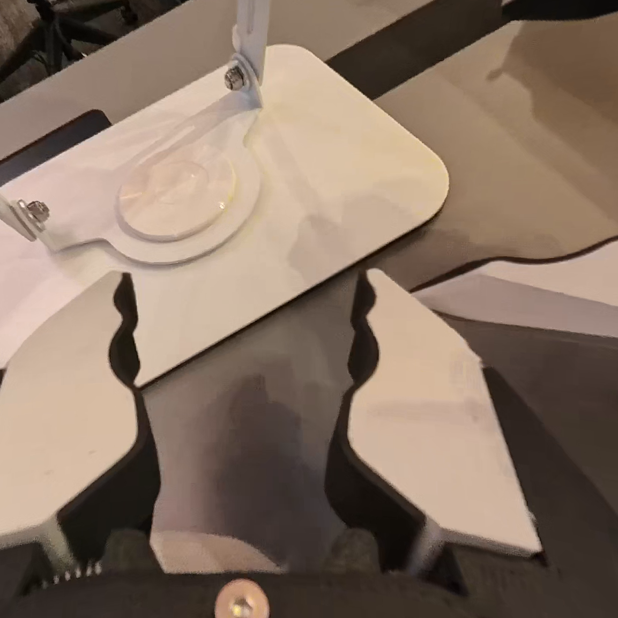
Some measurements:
pixel column 310, row 470 depth value	15.8 cm
camera-to-pixel column 336, row 31 distance	27.6 cm
depth reading for pixel column 522, row 314	11.3 cm
pixel column 437, row 221 depth estimate	20.4 cm
sensor-to-pixel column 29, row 548 distance	5.4 cm
proximity winner pixel column 345, row 485 vs pixel column 162, row 201	pixel column 345, row 485
